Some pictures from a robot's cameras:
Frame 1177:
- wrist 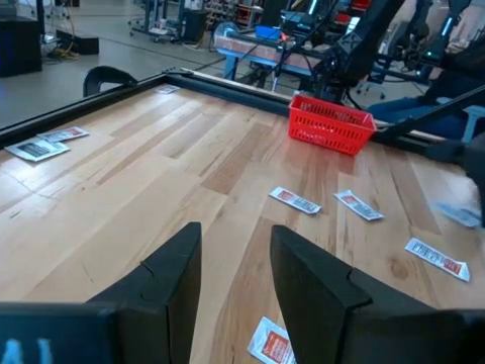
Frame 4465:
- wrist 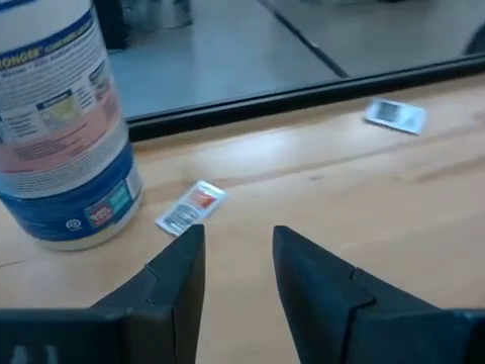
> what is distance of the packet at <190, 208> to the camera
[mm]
289
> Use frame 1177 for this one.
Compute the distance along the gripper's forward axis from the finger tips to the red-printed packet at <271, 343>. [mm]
92
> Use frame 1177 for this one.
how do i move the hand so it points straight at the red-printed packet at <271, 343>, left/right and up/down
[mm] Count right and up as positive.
(+33, -138)
